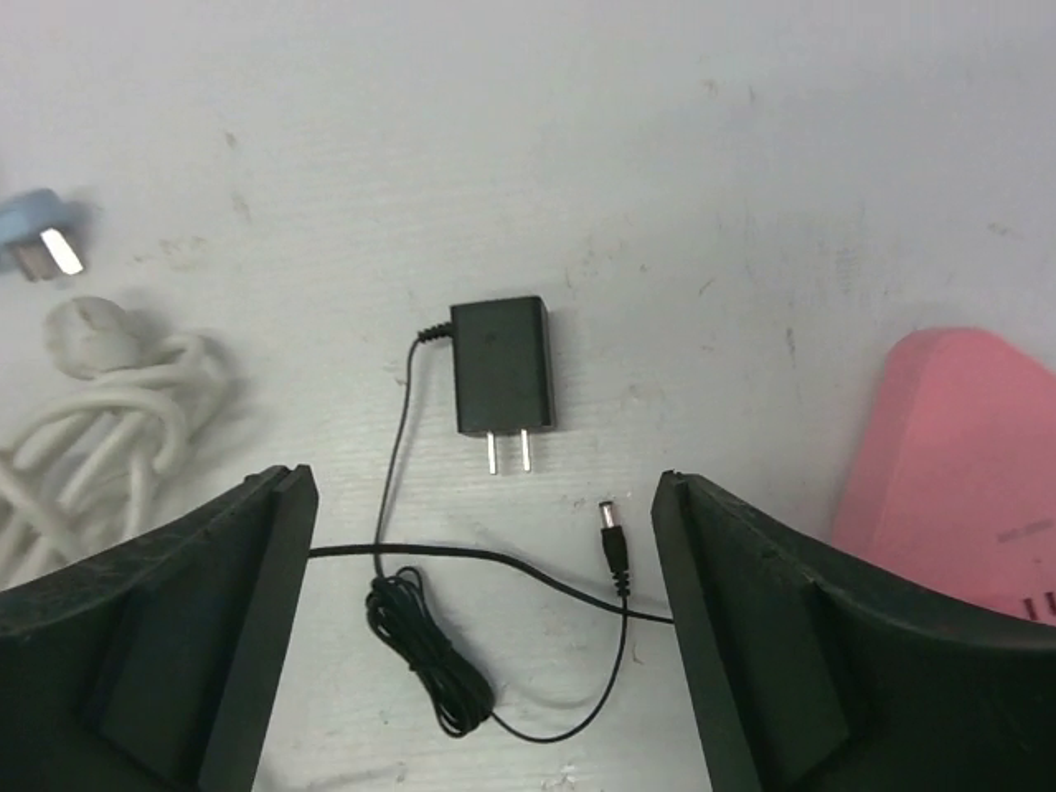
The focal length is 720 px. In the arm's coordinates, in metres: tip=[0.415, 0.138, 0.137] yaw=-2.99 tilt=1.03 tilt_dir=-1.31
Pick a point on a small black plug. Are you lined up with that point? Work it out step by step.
Small black plug: at (616, 543)
Spot straight below the gripper: (550, 490)
Error right in the image ≈ 0.025 m
Error up in the image ≈ -0.020 m
Image right, in the arm's axes = (cos(yaw), sin(yaw)) = (cos(-2.99), sin(-2.99)) = (-0.989, -0.151)
Image up, in the arm's axes = (-sin(yaw), cos(yaw)) = (0.151, -0.989)
Move = error right × image right + error up × image up = 0.025 × (-0.989, -0.151) + (-0.020) × (0.151, -0.989) = (-0.028, 0.016) m
Goal = tip + move = (0.415, 0.138) + (-0.028, 0.016) = (0.387, 0.154) m
Length of the move = √((-0.028)² + 0.016²) = 0.032 m
Lined up (within 0.02 m)? 0.032 ≥ 0.02, so no
